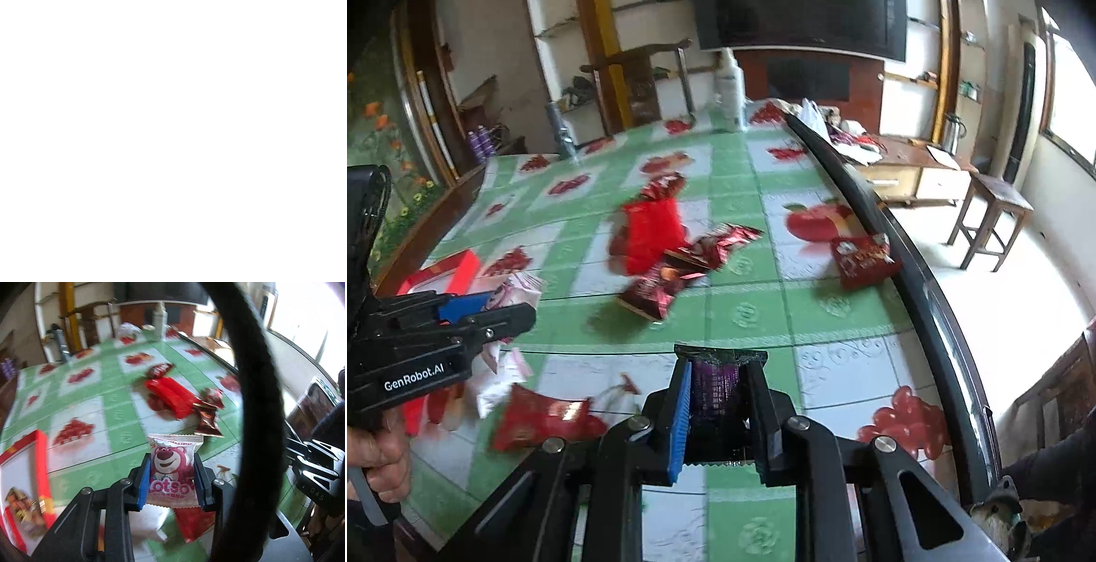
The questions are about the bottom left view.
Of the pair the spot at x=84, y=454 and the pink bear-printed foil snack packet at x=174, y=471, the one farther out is the spot at x=84, y=454.
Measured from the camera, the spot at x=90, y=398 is 9.7 inches away.
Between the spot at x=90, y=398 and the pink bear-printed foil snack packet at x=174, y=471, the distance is 9.8 inches.
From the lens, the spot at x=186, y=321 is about 57.1 inches away.
